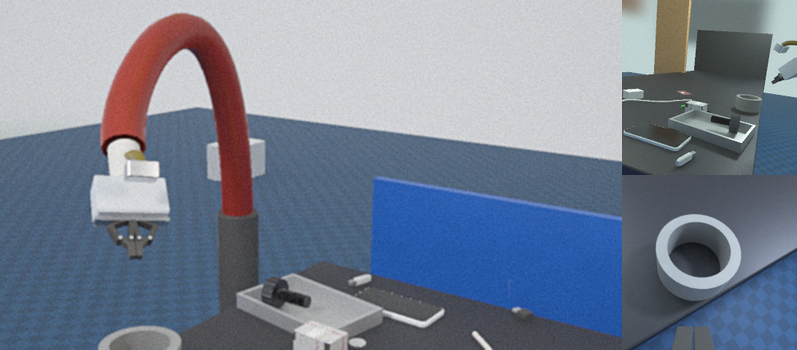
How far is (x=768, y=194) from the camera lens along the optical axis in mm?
358

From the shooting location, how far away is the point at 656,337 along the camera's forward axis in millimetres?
746

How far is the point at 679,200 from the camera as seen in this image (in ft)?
0.995

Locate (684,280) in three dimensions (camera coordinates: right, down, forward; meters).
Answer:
(-0.026, 0.019, 0.192)

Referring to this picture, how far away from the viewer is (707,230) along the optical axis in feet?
0.801

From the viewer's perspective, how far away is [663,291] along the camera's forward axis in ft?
0.754

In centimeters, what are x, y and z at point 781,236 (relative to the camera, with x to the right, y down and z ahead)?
(11.9, -4.4, 31.4)

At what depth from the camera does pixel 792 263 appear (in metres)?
1.068

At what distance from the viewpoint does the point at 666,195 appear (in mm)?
303

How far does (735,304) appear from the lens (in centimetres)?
88.5

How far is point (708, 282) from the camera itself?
0.196m

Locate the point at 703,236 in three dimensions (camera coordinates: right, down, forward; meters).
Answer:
(-0.009, -0.037, 0.257)
